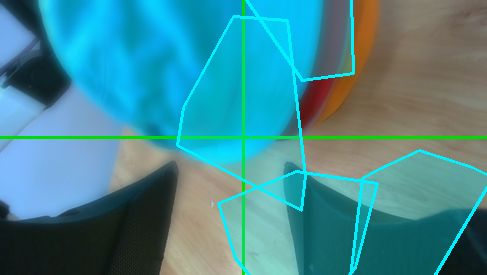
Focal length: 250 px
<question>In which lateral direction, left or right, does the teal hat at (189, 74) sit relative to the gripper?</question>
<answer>Left</answer>
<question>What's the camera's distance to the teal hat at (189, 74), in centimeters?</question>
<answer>~15.1cm</answer>
